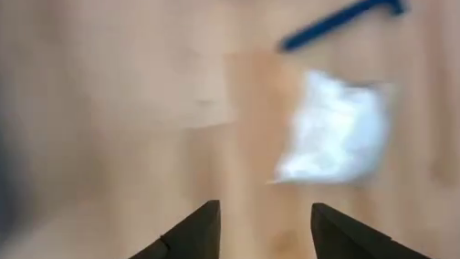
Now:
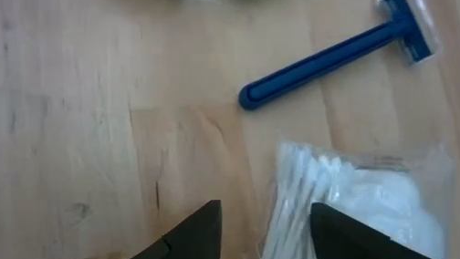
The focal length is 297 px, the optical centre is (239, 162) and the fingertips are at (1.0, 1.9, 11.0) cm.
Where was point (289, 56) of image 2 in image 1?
[309, 12]
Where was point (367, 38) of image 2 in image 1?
[359, 5]
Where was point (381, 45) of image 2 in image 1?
[368, 7]
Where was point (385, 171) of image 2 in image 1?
[363, 89]
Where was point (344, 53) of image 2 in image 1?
[343, 16]
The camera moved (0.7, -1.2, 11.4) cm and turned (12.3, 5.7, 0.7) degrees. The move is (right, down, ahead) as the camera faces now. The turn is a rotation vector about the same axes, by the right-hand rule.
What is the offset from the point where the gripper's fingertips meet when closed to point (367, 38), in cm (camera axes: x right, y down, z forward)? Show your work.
Match in image 1: (359, 5)
Lens distortion: small
With the camera's turn undone = (359, 5) rotated by (-12.3, -5.7, -0.7) degrees = (316, 82)
Shift in x = 316 − 367 = -51 px
Pixels from centre = 316 − 239 = 77 px
Depth = (focal length × move right − pixels from centre × move ahead) / shift = (297 × 0.7 − 77 × 11.4) / (-51) = (207.9 − 877.8) / (-51) = -669.9 / (-51) = 13.1 cm
Right of the camera = (x − centre x) × depth / focal length = (367 − 239) × 13.1 / 297 = 5.6 cm
Down from the camera = (y − centre y) × depth / focal length = (38 − 162) × 13.1 / 297 = -5.5 cm
Offset = (right, down, depth) − fingertips = (5.6, -5.5, 13.1) − (1.0, 1.9, 11.0) = (4.6, -7.4, 2.1) cm
Between the fingers? no
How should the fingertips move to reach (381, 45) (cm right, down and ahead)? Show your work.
Match in image 1: (368, 7)
Lens distortion: small
With the camera's turn undone = (368, 7) rotated by (-12.3, -5.7, -0.7) degrees = (324, 84)
Shift in x = 324 − 381 = -57 px
Pixels from centre = 324 − 239 = 85 px
Depth = (focal length × move right − pixels from centre × move ahead) / shift = (297 × 0.7 − 85 × 11.4) / (-57) = (207.9 − 969) / (-57) = -761.1 / (-57) = 13.4 cm
Right of the camera ≈ 6.5 cm
Down from the camera ≈ -5.4 cm
Offset = (right, down, depth) − fingertips = (6.5, -5.4, 13.4) − (1.0, 1.9, 11.0) = (5.5, -7.3, 2.4) cm
Between the fingers? no
